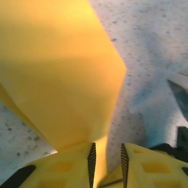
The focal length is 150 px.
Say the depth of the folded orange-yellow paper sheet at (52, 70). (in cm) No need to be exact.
about 8cm
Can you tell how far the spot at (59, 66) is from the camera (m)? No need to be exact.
about 0.08m
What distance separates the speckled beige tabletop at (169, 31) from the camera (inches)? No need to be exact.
about 6in
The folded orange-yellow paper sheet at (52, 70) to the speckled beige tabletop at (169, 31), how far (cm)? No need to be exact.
about 14cm
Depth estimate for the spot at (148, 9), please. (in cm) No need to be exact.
about 13cm
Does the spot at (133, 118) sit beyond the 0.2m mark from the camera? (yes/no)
no
